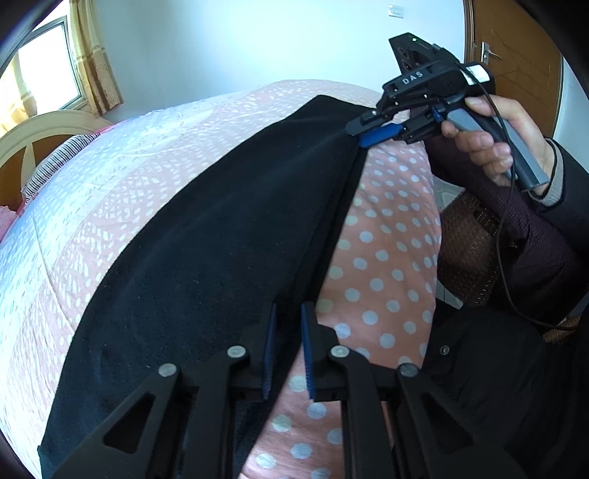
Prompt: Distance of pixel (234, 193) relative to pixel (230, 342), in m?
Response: 0.122 m.

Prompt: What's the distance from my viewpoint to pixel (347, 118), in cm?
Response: 27.4 cm.

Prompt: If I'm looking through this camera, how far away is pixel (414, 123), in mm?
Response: 201 mm.

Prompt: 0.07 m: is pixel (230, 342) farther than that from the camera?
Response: Yes.

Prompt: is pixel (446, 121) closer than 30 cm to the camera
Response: Yes.

